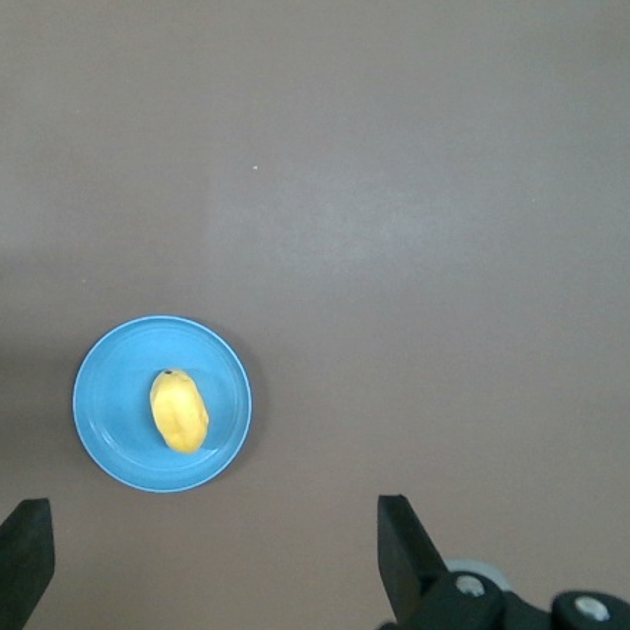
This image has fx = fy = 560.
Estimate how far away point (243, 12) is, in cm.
60.5
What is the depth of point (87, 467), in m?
0.632
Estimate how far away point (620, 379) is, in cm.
62.1
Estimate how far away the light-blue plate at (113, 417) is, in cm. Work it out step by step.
Actual size ~ 19.6 cm
Edges: (73, 404), (250, 404)
Apparent size = 250 - 73 = 177 px
Distance = focal length * actual size / apparent size = 560 * 19.6 / 177 = 62.0 cm
